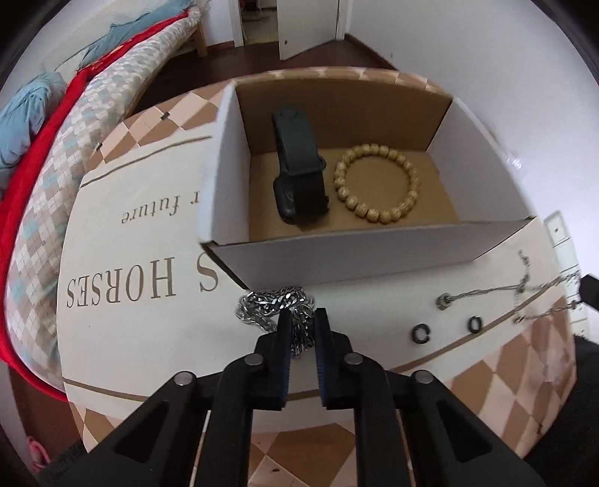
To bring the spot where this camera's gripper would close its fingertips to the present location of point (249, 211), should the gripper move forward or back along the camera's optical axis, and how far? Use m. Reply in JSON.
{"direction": "forward", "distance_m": 0.026}

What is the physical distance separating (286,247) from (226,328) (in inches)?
3.18

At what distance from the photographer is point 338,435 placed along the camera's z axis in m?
0.11

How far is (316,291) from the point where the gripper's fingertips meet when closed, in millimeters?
18

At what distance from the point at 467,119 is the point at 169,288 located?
0.26m

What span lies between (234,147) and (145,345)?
144 mm

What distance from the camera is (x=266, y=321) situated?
0.13m

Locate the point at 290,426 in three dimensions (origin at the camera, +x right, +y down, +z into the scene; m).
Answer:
(-0.007, 0.103, 0.110)

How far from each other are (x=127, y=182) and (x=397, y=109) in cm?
25.9

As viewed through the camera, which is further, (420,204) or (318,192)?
(420,204)

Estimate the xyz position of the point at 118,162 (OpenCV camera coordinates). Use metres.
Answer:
(-0.211, -0.106, 0.188)

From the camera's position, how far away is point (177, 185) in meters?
0.17

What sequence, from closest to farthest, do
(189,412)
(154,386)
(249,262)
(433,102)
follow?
(189,412) < (249,262) < (154,386) < (433,102)

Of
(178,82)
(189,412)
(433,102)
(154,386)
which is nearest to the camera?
(189,412)

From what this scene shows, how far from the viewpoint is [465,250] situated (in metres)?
0.12

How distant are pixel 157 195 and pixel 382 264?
18.5 cm

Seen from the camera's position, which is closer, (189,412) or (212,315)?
(189,412)

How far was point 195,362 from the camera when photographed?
123mm

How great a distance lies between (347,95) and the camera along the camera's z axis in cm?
13.5

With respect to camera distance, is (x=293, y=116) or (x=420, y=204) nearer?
(x=293, y=116)

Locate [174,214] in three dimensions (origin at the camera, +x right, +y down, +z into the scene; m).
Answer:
(-0.101, -0.032, 0.161)

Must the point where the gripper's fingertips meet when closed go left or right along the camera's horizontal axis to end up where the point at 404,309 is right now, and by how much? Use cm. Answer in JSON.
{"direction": "right", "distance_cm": 6.7}

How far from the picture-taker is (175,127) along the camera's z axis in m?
0.20

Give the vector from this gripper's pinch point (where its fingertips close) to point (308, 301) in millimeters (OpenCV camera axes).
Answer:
(5, -6, 6)

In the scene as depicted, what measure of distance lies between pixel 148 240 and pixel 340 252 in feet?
0.49

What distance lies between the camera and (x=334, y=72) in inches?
9.58

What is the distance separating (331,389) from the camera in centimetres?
6.7
